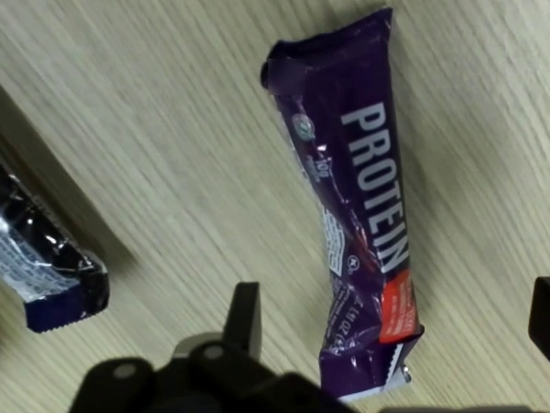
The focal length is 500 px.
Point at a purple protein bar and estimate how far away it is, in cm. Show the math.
Pixel: (366, 194)
Edge pixels: (325, 33), (361, 398)
Size in the image = sqrt((361 - 325)^2 + (398 - 33)^2) = 367 px
Physical size: about 13.4 cm
Depth = focal length * physical size / size in the image = 500 * 13.4 / 367 = 18.3 cm
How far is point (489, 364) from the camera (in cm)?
23.2
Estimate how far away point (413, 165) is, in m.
0.19
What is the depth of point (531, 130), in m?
0.18
